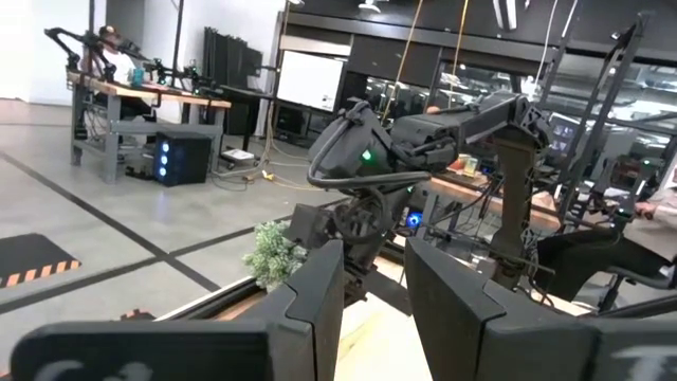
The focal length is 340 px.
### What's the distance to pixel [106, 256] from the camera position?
2.10 m

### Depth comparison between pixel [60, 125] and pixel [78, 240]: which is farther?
pixel [60, 125]

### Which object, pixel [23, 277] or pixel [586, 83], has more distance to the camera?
pixel [586, 83]

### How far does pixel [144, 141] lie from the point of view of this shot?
3.60 m

